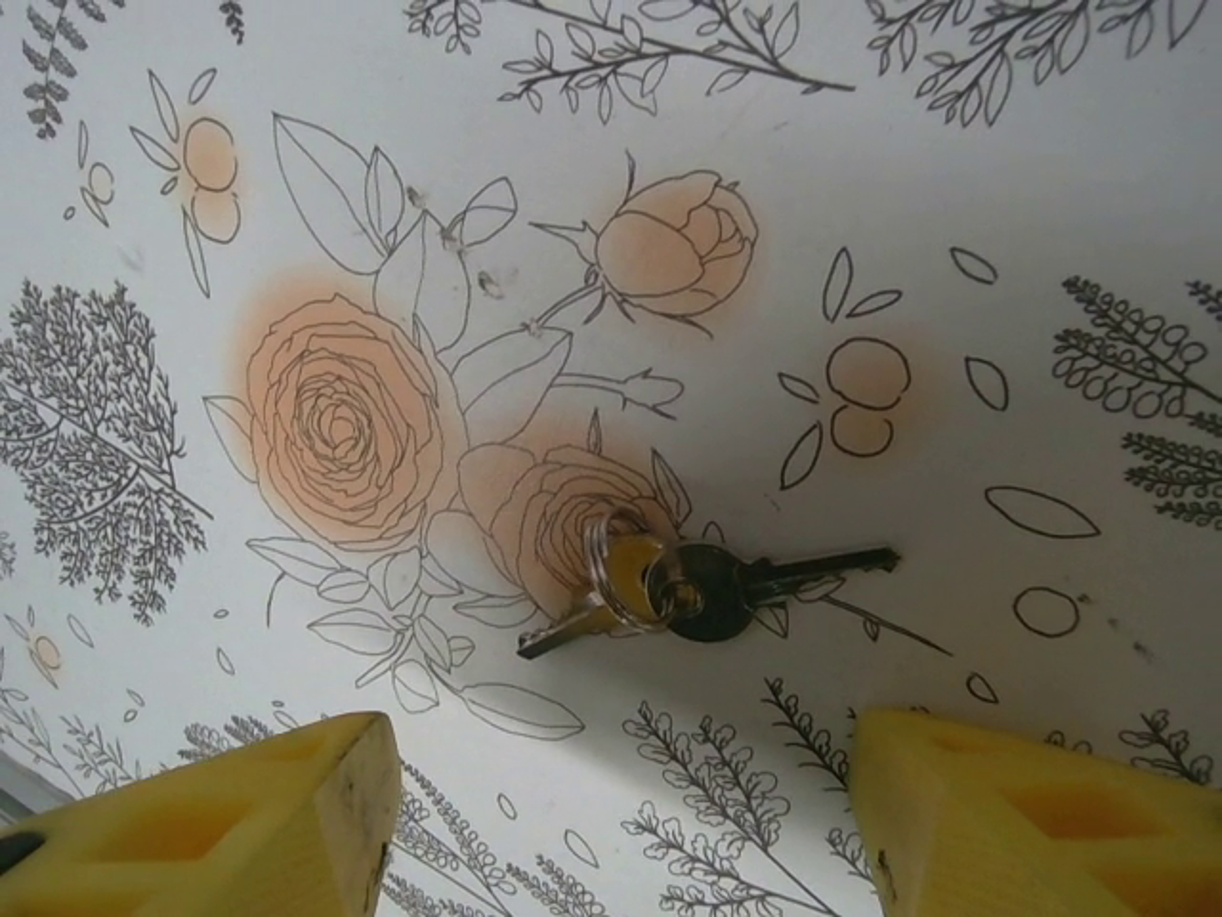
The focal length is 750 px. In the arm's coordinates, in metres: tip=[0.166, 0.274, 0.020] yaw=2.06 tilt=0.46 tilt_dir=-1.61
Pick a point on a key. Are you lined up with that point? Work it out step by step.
Key: pixel (707, 589)
Going straight down, the gripper lands at: (652, 704)
Offset right in the picture: about 0.008 m
Offset up in the picture: about 0.019 m
Picture right, in the arm's axes = (cos(yaw), sin(yaw)) = (cos(2.06), sin(2.06)) = (-0.470, 0.883)
Picture up, in the arm's axes = (-sin(yaw), cos(yaw)) = (-0.883, -0.470)
Move = offset right * picture right + offset up * picture up = 0.008 * (-0.470, 0.883) + 0.019 * (-0.883, -0.470) = (-0.021, -0.002) m
New position = tip + move = (0.166, 0.274) + (-0.021, -0.002) = (0.145, 0.272) m
Length of the move = sqrt((-0.021)^2 + (-0.002)^2) = 0.021 m
Lined up (within 0.02 m)? 0.021 >= 0.02, so no
